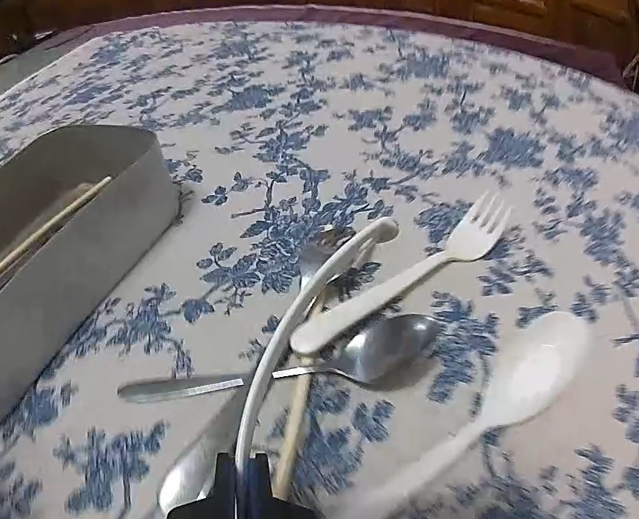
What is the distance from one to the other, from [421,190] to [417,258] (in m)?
0.064

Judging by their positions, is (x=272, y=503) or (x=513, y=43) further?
(x=513, y=43)

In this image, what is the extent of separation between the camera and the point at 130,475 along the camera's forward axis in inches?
6.27

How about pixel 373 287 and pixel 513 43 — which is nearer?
pixel 373 287

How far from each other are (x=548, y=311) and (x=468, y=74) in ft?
1.039

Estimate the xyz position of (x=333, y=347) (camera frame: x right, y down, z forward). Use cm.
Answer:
(0.6, 3.9, 19.9)

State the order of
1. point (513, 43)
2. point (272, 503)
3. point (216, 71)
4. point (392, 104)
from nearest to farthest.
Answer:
1. point (272, 503)
2. point (392, 104)
3. point (216, 71)
4. point (513, 43)

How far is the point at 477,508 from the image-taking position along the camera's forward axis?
148 millimetres

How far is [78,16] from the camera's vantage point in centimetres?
144.5

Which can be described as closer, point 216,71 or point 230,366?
point 230,366

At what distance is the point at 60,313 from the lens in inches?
8.00

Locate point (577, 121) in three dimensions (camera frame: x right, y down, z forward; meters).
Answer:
(0.252, -0.145, 0.376)

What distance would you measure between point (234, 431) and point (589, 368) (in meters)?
0.172

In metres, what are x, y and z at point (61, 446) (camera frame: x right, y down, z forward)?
(-0.116, 0.081, 0.168)

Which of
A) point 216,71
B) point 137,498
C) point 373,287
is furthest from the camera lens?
point 216,71

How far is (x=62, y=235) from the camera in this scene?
0.194 m

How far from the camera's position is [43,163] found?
0.288 meters

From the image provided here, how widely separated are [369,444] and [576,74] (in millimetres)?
544

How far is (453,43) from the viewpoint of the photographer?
51.9 cm

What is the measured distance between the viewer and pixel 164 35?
0.625m

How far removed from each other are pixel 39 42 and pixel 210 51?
4.591 feet

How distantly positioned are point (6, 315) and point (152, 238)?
10.3 centimetres

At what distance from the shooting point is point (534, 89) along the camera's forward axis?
42.4 cm
